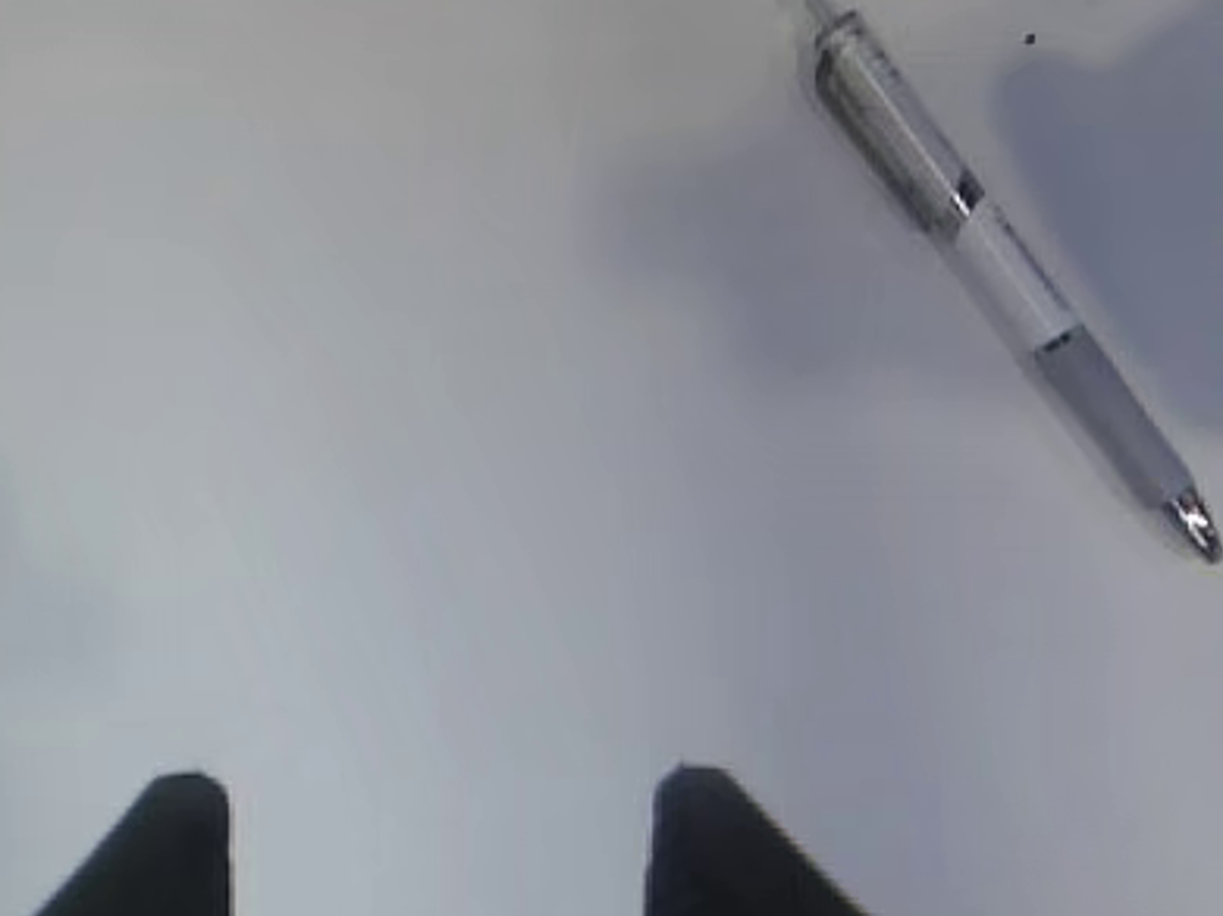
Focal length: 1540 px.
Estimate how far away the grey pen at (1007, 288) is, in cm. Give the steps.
Real span ≈ 14.5 cm
Opposite edges: (804, 9), (1205, 559)
Apparent span = √((1205 - 804)² + (559 - 9)²) = 681 px
Depth = focal length × real span / apparent span = 1540 × 14.5 / 681 = 32.8 cm
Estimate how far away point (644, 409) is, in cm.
33.7
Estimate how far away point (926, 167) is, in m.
0.33
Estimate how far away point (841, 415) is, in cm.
33.3
